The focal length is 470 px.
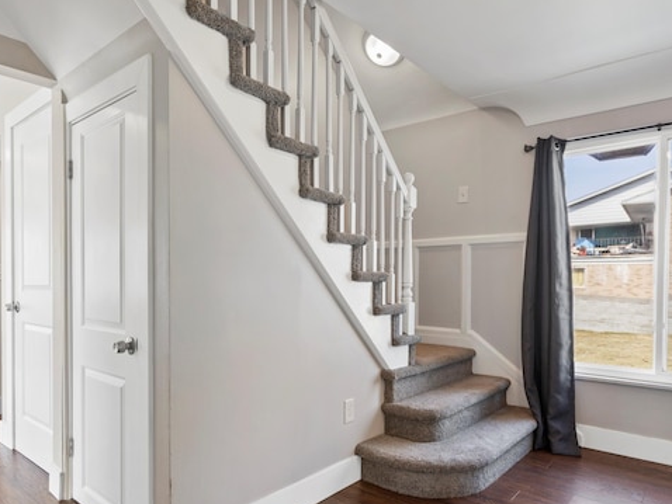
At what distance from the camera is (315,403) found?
2.27 m

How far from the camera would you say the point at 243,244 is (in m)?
1.94

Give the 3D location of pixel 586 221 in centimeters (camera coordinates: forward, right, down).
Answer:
(331, 171, -20)

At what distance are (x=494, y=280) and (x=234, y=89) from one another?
238cm

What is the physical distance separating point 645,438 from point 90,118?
11.8ft

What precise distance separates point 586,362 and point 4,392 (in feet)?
12.9

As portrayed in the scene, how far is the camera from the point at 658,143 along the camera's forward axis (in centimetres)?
303

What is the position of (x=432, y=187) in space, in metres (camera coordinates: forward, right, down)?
(3.87, 0.77, -0.51)

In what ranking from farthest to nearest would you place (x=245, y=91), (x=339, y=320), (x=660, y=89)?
(x=660, y=89) > (x=339, y=320) > (x=245, y=91)

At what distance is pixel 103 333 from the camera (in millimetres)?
1995

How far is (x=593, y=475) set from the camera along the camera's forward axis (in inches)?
105

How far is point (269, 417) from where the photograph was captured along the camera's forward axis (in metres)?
2.03

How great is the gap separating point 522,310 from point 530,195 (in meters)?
0.79

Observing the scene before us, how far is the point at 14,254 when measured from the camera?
114 inches

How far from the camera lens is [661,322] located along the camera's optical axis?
2980 millimetres

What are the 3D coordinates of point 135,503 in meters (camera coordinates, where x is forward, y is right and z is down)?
(1.78, -0.79, 1.00)

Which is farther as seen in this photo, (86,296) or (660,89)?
(660,89)

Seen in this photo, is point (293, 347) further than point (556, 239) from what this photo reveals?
No

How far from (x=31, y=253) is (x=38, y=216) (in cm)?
23

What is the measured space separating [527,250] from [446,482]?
1618 mm

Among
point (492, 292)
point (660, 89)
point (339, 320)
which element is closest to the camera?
point (339, 320)

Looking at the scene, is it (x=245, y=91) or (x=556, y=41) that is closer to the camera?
(x=245, y=91)

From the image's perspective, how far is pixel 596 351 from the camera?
3.21m
